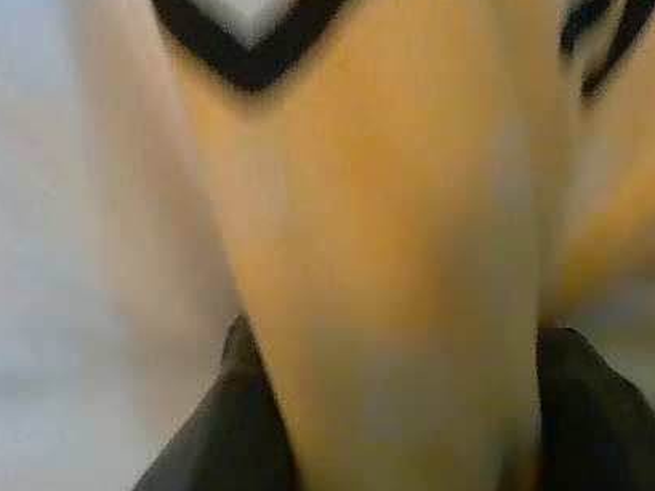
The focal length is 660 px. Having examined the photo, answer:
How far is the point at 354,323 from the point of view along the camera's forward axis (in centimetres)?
6.0

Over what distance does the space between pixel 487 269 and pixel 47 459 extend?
0.248 ft

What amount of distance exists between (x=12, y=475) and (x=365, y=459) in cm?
6.5

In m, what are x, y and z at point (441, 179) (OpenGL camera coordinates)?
(0.010, 0.006, -0.060)

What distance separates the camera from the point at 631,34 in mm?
77

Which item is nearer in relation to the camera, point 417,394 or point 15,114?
point 417,394

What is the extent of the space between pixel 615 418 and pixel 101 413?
0.073 metres

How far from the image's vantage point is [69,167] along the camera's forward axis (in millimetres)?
89

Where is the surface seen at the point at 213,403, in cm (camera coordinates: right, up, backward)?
(-1.1, -1.6, -6.4)

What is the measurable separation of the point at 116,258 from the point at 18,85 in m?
0.025

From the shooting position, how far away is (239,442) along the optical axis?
2.37 inches

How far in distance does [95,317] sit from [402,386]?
5.4cm

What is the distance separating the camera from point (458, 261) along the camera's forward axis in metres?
0.061

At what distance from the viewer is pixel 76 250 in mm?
93

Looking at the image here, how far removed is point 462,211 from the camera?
6.0 cm

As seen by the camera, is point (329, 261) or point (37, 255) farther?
point (37, 255)

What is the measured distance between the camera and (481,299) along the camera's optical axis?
6.2 centimetres

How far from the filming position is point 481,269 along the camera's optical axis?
0.202 feet

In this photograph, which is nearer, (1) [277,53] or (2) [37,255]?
(1) [277,53]

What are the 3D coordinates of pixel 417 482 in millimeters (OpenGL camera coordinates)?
(9, -24, -64)
